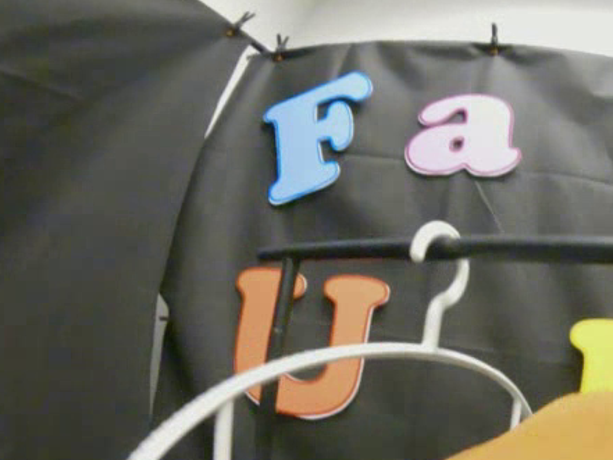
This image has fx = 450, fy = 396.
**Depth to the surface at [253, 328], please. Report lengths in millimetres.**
789

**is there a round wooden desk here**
nope

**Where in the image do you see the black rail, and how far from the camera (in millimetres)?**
[610, 250], 181 mm

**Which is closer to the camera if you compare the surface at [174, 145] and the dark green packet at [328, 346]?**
not found

